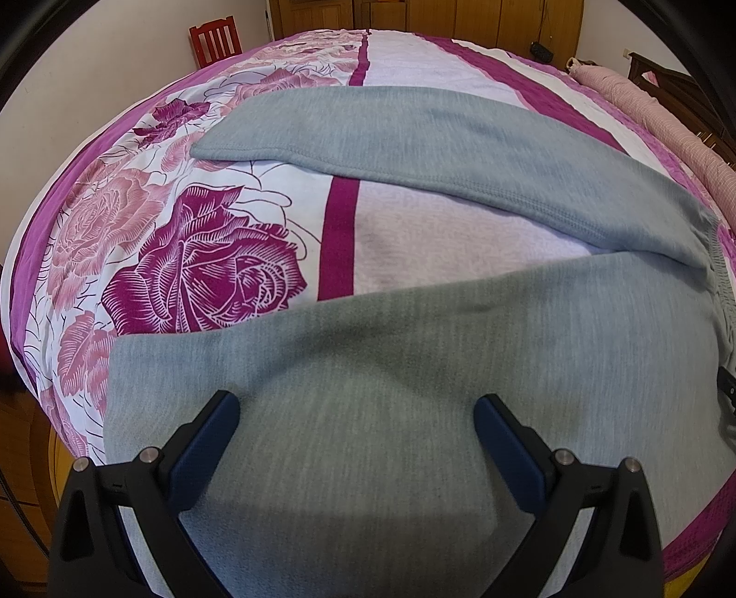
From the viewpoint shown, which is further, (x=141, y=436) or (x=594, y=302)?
(x=594, y=302)

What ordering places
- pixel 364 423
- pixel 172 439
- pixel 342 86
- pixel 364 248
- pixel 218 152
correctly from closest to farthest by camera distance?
pixel 172 439
pixel 364 423
pixel 364 248
pixel 218 152
pixel 342 86

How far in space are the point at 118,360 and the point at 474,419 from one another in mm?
160

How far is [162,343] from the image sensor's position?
0.099 metres

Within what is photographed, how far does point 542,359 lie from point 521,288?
0.031 metres

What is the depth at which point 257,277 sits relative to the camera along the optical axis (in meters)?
0.113

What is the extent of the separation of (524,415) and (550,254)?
0.080 metres

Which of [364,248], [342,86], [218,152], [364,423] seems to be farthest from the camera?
[342,86]

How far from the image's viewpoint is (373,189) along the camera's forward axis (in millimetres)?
139

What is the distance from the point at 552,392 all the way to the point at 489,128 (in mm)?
206

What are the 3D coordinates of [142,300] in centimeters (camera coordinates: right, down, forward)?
(-11.5, -0.1, 11.2)

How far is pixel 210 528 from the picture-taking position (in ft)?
0.210

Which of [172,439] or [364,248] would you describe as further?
[364,248]

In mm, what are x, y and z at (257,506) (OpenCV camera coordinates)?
(-37, 70, 71)

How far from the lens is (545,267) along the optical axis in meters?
0.111

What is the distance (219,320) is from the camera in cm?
10.7

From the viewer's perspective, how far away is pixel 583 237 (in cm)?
12.6

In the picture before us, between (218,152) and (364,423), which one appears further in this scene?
(218,152)

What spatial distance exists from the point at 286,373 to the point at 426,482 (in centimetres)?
6.3

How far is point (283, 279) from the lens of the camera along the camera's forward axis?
112 mm

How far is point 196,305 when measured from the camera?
0.358 ft

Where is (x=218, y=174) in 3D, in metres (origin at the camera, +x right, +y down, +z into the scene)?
(-0.090, -0.077, 0.143)

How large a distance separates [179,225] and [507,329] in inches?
6.63
